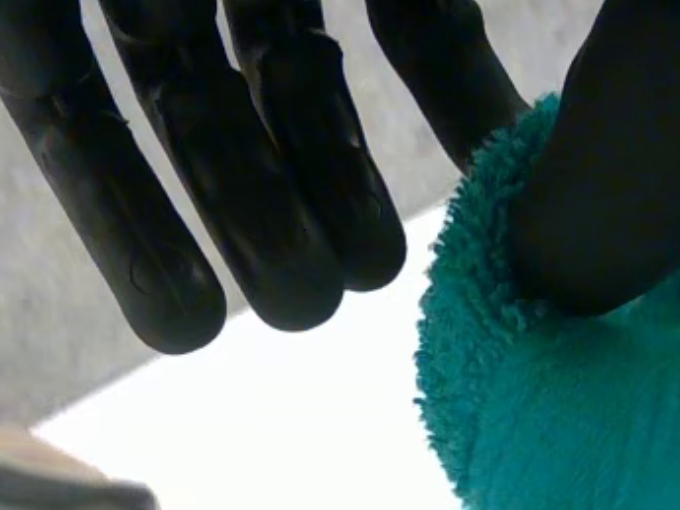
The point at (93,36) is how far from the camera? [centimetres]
about 68.4 centimetres

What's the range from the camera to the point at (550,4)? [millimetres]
about 861 millimetres

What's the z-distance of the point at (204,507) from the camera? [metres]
about 0.452 metres

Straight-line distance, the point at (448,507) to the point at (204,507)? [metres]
about 0.163 metres

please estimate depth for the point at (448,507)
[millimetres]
about 363 millimetres

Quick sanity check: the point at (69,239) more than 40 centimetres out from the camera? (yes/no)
yes

